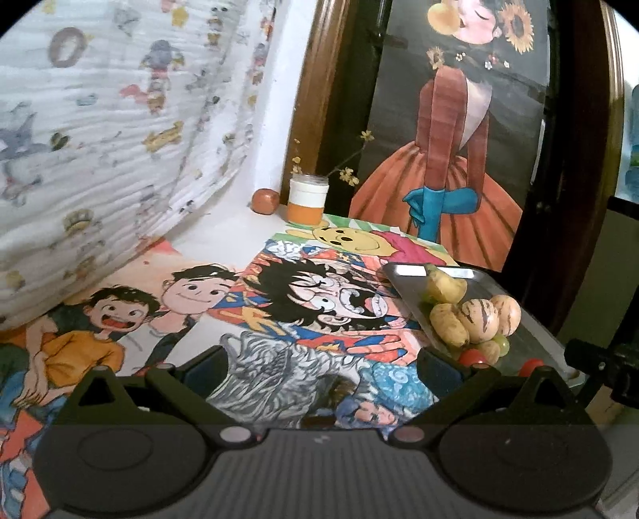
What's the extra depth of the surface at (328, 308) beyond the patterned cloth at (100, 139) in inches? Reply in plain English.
Relative to the camera, the surface at (328, 308) is deeper than the patterned cloth at (100, 139) by 6.0 inches.
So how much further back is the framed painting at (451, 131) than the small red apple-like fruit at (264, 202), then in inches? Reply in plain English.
In this image, the framed painting at (451, 131) is behind the small red apple-like fruit at (264, 202) by roughly 5.8 inches.
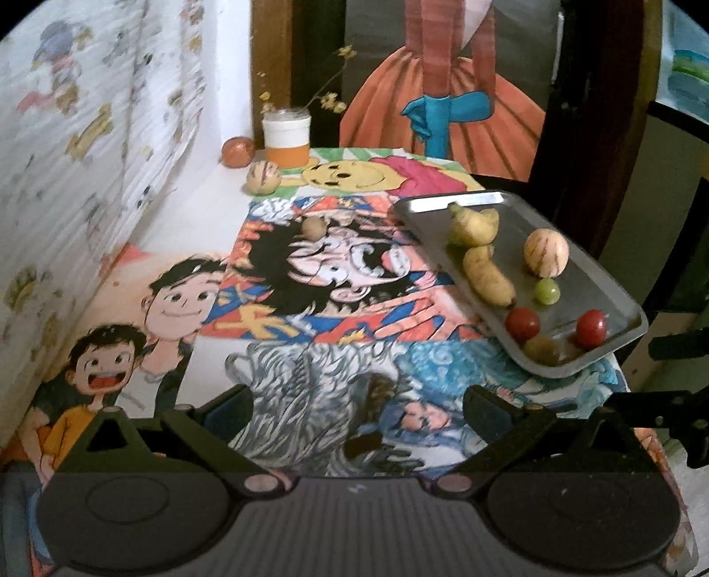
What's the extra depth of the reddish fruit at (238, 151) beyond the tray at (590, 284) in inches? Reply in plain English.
Relative to the camera, the reddish fruit at (238, 151) is deeper than the tray at (590, 284) by 9.2 inches.
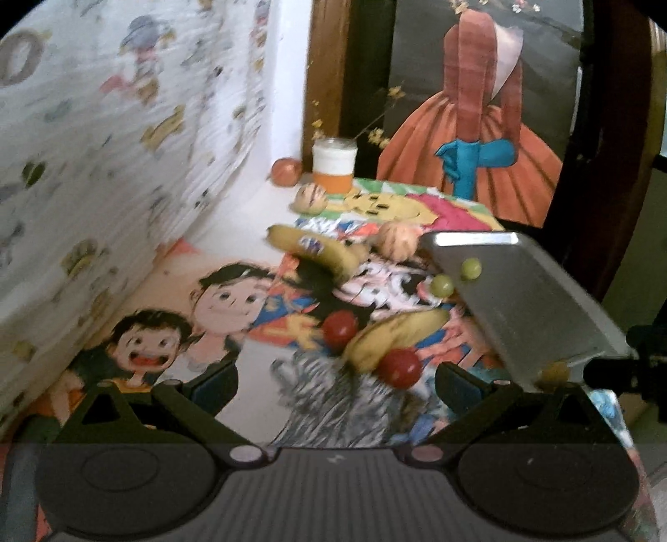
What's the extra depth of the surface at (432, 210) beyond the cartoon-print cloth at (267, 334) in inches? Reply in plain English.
Relative to the camera, the surface at (432, 210) is deeper than the cartoon-print cloth at (267, 334) by 12.2 inches.
